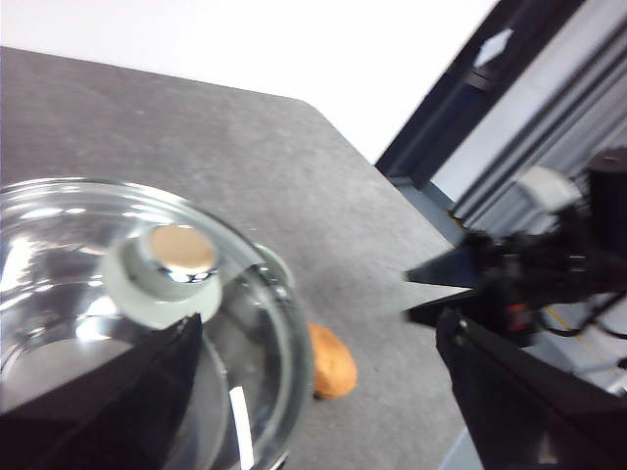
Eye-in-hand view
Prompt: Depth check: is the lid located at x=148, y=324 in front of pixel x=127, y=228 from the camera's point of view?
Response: yes

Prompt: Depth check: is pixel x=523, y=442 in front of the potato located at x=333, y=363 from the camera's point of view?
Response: yes

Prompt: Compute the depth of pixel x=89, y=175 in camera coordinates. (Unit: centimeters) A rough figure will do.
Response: 55 centimeters

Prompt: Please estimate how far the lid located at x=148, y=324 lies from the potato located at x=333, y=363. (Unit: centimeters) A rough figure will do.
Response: 28 centimeters

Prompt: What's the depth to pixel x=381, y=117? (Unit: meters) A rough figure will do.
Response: 1.58 meters

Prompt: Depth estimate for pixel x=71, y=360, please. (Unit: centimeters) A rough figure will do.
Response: 33 centimeters

